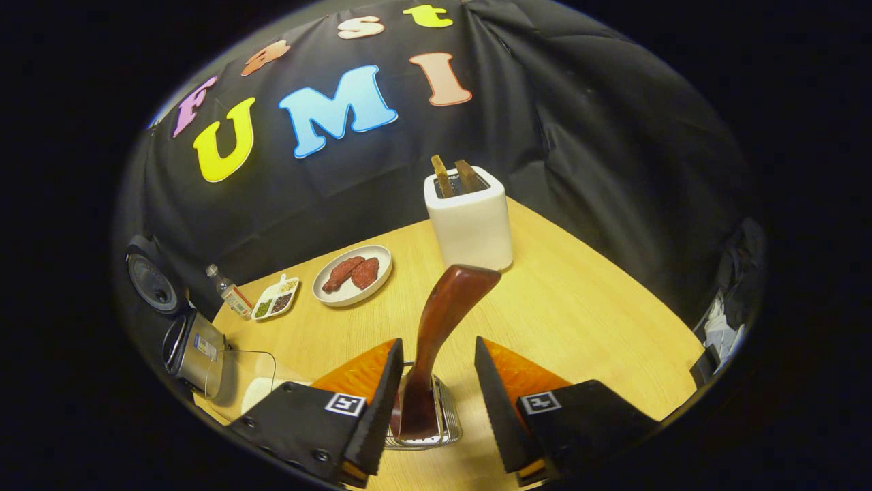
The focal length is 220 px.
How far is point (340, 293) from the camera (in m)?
0.45
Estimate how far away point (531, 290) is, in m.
0.32
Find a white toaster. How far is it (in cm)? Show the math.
Position in the image: (470, 219)
Endpoints: (432, 226), (508, 215)
Apparent size = sqrt((508 - 432)^2 + (226 - 215)^2) = 77 px
Real size ≈ 11.6 cm
Depth = focal length * real size / apparent size = 220 * 11.6 / 77 = 33.1 cm
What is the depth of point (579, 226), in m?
0.67
